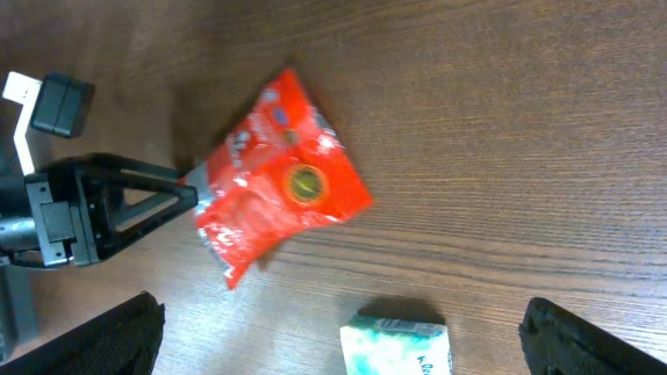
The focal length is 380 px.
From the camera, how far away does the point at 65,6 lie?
42.3 cm

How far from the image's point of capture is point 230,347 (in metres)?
0.380

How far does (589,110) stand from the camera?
200mm

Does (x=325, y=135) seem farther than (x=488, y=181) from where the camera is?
Yes

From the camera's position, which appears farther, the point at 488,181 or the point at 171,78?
the point at 171,78

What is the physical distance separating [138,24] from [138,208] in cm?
18.2

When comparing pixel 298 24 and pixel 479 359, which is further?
pixel 298 24

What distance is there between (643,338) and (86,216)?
0.347 meters

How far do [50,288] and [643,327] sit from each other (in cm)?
68.3

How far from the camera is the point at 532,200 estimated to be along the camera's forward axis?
0.728 feet

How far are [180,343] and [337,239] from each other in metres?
0.249

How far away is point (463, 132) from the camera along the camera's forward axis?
23.5cm

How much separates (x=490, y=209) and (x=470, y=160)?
0.033 m

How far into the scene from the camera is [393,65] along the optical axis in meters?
0.249

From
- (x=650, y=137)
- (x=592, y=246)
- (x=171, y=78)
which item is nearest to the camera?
(x=650, y=137)

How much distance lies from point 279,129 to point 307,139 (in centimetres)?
2.3

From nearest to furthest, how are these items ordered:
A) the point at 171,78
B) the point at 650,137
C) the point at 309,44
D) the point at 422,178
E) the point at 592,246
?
the point at 650,137 < the point at 592,246 < the point at 422,178 < the point at 309,44 < the point at 171,78

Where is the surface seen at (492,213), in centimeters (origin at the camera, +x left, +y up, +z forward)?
(-10.0, -1.6, 23.5)

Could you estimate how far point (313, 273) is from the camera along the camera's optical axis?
31.3 centimetres

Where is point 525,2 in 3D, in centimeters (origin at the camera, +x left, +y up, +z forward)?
(-10.8, 10.4, 20.6)

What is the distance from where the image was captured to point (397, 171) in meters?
0.261

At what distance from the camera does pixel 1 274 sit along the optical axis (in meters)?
0.552

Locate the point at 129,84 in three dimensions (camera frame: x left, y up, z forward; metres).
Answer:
(0.210, 0.107, 0.388)
